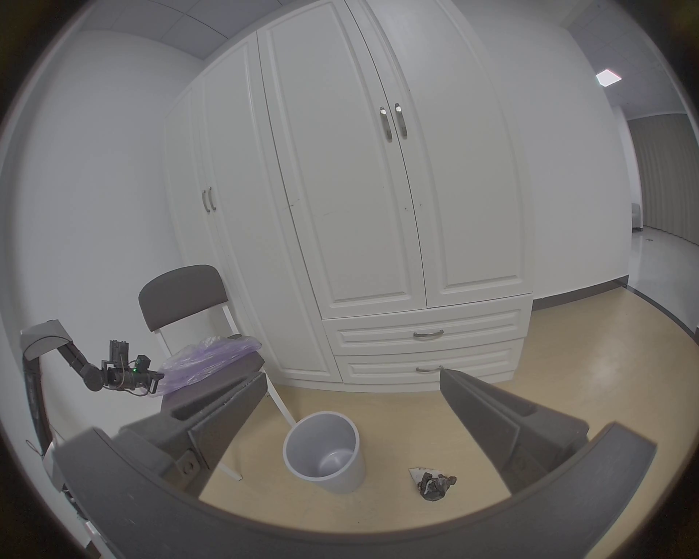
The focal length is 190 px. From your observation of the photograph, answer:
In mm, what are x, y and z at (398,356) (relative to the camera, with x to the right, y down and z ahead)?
(195, 308, 712)

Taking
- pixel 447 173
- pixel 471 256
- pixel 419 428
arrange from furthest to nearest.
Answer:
1. pixel 419 428
2. pixel 471 256
3. pixel 447 173

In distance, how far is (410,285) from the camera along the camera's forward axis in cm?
60.7

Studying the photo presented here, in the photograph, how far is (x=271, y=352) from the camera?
2.950ft

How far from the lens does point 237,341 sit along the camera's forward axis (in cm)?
61.6

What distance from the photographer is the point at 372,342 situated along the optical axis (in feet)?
2.35

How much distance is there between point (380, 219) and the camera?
1.844 ft

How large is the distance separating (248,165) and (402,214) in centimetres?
59.2

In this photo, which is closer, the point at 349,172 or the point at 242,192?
the point at 349,172

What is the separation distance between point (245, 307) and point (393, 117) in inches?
37.87

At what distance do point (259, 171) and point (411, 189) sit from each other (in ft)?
1.75

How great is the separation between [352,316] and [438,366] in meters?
0.41

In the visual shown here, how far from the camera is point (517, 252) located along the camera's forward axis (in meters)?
0.48

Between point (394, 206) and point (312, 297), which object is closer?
point (394, 206)

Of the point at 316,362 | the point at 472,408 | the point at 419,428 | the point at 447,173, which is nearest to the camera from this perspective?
the point at 472,408

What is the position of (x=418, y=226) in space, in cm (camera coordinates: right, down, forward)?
(20.8, -16.1, 54.0)

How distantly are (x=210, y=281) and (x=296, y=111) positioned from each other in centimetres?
76.0

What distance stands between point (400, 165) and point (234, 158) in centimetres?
63.0

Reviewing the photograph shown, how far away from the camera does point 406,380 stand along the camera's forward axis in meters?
0.75

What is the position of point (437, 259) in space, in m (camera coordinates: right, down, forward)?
(0.275, -0.063, 0.559)

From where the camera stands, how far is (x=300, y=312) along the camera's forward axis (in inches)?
29.73

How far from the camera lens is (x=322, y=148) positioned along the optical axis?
1.718 ft

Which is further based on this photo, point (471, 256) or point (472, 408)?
point (471, 256)
